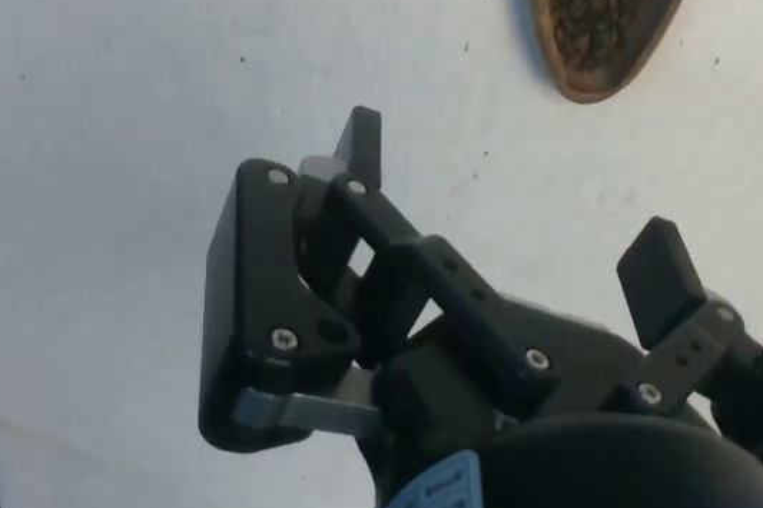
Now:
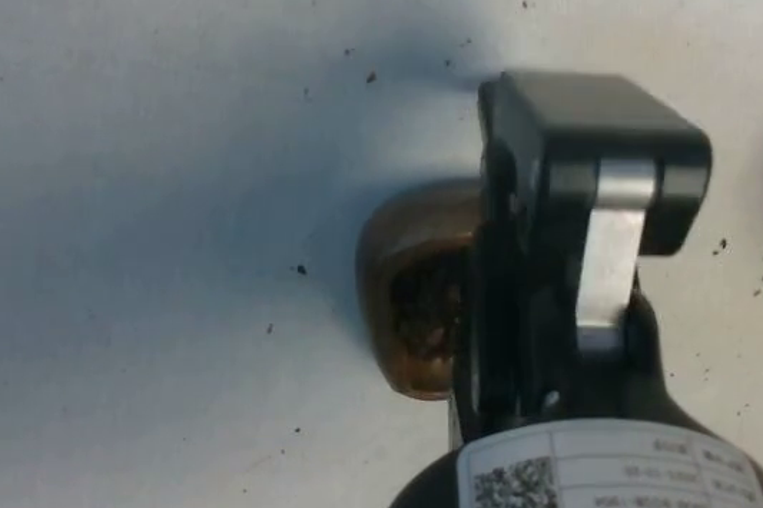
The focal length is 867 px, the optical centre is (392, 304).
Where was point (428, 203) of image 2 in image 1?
out of view
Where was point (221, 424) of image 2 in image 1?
[432, 144]
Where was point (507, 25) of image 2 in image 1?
out of view
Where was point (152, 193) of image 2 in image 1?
out of view
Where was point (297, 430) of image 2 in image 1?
[485, 154]
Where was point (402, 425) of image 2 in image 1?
[564, 153]
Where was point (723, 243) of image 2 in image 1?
out of view
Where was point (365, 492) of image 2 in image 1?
[537, 228]
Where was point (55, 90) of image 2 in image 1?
out of view
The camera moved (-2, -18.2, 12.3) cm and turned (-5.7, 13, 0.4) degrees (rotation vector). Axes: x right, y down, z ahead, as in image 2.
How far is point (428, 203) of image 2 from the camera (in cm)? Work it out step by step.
In image 1: out of view, so can't triangulate
Estimated depth ≈ 25.5 cm
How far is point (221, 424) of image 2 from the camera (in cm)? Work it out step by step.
In image 1: (432, 144)
Lens distortion: small
Corrected for the turn = (432, 144) rotated by (5.7, -13, -0.4) degrees = (230, 50)
Disparity in y = 50 − 424 = -374 px
Pixels from centre = 50 − 304 = -254 px
Depth = (focal length × move down − pixels from centre × move ahead) / disparity = (867 × (-18.2) − (-254) × 12.3) / (-374) = (-15779.4 − (-3124.2)) / (-374) = -12655.2 / (-374) = 33.8 cm
